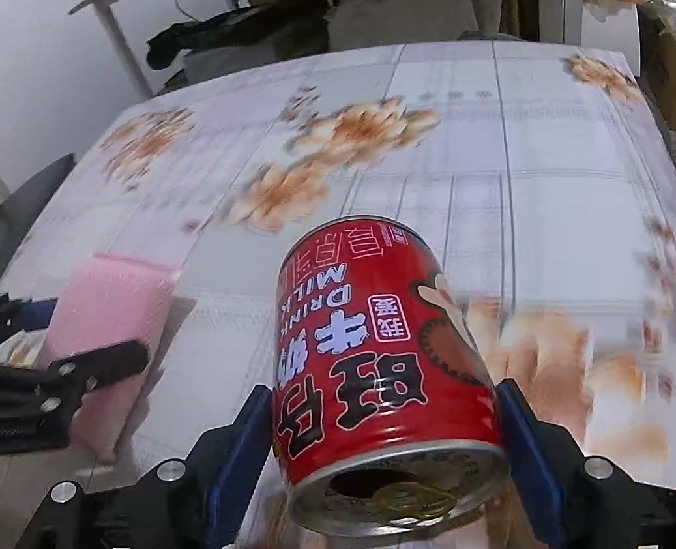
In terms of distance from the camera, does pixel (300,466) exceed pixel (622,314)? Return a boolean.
False
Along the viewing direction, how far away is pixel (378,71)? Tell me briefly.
Close to 14.6 inches.
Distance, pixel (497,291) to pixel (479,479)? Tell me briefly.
Close to 4.0 inches.
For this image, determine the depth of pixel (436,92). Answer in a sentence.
Pixel (436,92) sits about 12.3 inches away.
